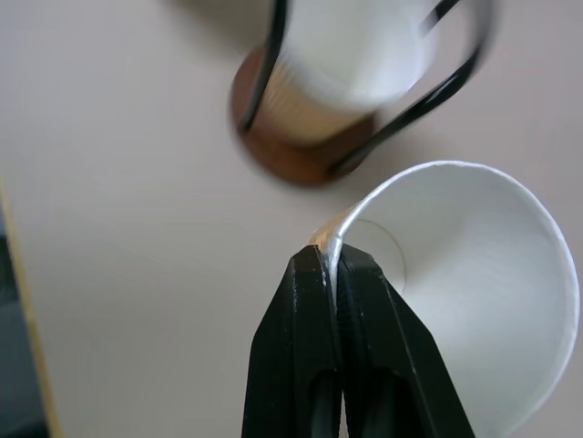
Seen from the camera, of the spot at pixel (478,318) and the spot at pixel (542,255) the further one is the spot at pixel (478,318).
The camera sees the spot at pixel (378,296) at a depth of 68 mm.
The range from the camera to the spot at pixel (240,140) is 243 mm.
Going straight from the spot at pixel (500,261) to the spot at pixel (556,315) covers 21 mm.
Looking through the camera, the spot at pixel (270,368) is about 60 mm away.
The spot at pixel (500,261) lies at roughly 114 mm from the camera.
